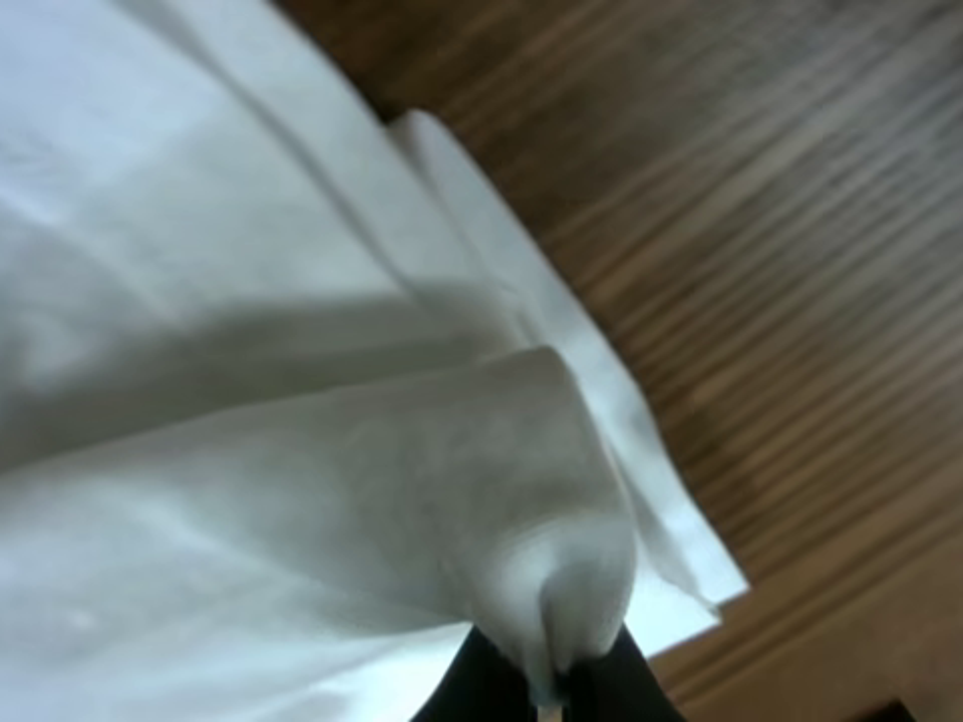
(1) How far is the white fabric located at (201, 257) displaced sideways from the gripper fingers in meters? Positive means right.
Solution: -0.051
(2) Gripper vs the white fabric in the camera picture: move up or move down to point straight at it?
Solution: up
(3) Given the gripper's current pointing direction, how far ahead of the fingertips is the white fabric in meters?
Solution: 0.018
